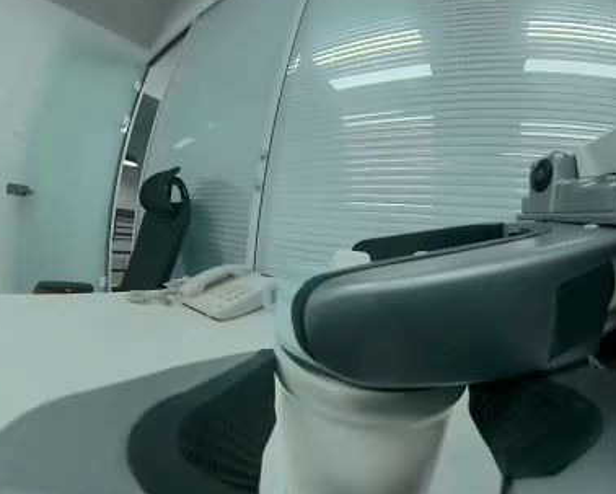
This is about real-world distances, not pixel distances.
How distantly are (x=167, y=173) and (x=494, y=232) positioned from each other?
102.5 cm

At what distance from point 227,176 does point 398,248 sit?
84.8 centimetres

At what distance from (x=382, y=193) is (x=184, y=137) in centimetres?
103.2

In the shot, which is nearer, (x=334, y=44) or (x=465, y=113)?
(x=465, y=113)

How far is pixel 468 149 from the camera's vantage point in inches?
16.74

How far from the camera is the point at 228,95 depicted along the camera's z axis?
0.922 meters

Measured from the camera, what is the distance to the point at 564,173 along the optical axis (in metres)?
0.073

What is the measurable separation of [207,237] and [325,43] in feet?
2.592

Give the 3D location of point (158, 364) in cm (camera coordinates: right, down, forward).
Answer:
(-21.3, 16.1, 32.0)

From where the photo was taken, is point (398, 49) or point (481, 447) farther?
point (398, 49)

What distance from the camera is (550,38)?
0.283m

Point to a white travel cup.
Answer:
(359,473)

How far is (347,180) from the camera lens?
1.946 feet

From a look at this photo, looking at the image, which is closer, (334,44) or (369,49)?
(369,49)

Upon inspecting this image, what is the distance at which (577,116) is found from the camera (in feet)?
0.905

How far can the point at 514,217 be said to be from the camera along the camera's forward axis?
1.216 ft

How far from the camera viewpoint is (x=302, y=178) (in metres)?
0.674

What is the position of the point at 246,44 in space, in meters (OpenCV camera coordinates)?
(-0.310, -0.861, 0.899)

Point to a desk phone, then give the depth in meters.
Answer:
(220, 291), 0.583 meters
